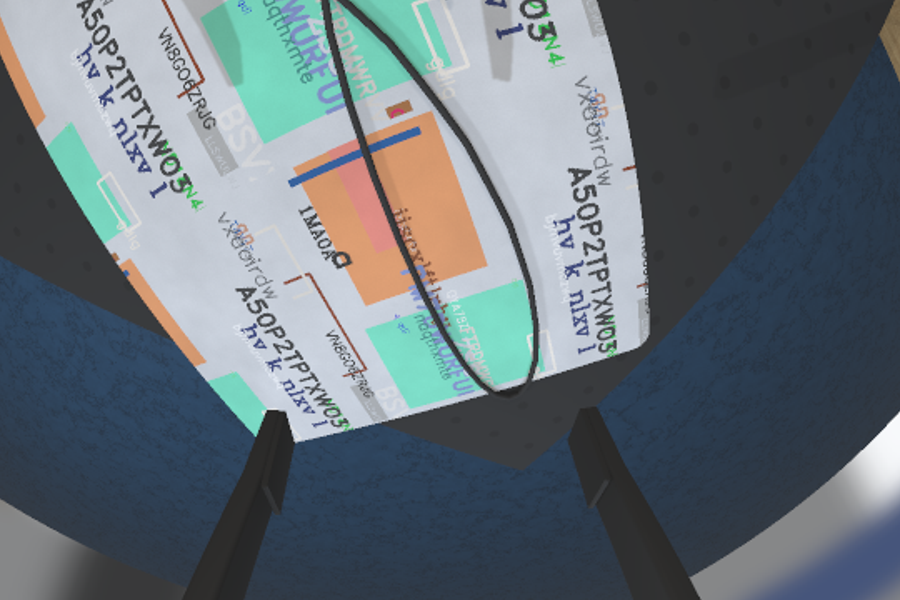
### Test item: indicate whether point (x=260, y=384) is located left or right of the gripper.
left

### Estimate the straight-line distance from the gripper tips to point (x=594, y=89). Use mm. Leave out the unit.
169

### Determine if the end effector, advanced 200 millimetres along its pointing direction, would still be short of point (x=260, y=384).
No.

